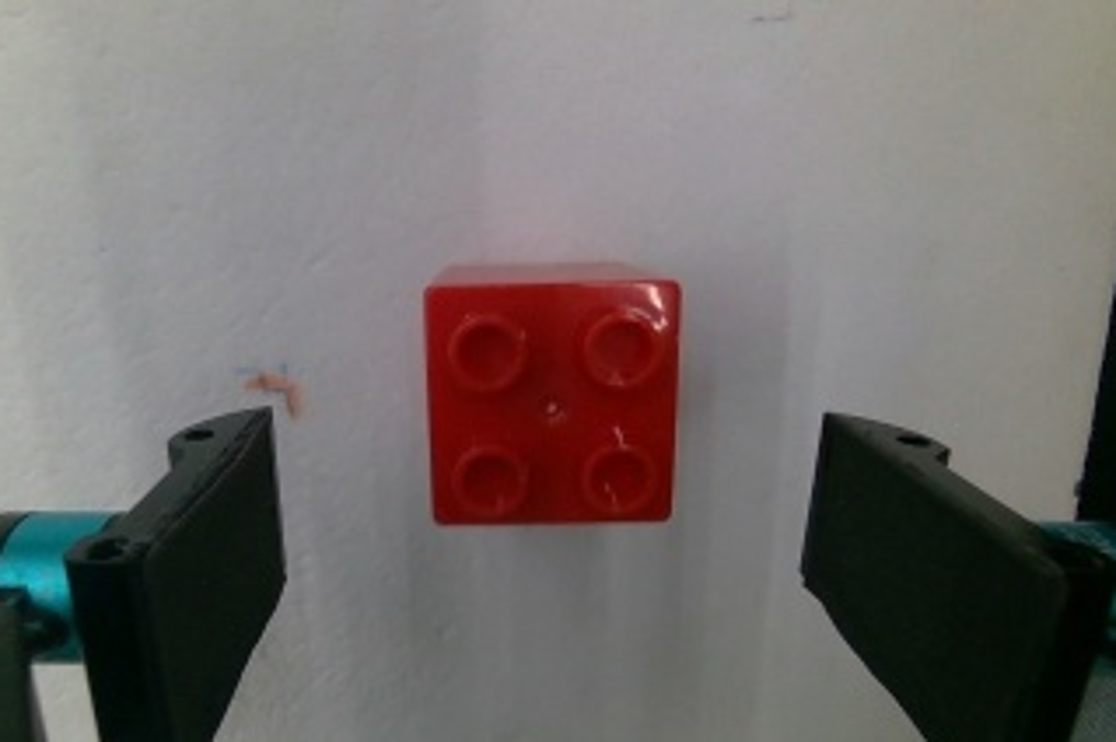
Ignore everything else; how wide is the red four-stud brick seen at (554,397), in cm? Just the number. 3
